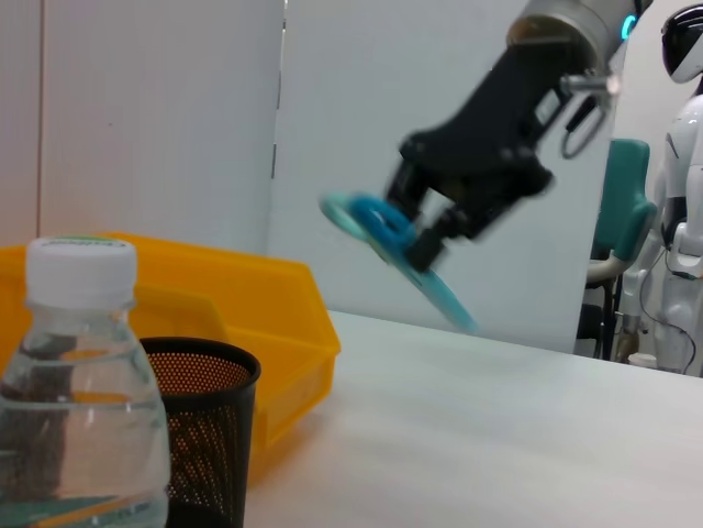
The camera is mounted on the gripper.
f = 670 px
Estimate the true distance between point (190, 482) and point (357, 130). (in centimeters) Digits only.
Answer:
60.2
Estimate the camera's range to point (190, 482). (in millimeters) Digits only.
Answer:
299
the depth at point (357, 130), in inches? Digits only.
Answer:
32.8
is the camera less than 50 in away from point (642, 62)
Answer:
No
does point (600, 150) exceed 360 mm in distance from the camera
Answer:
Yes
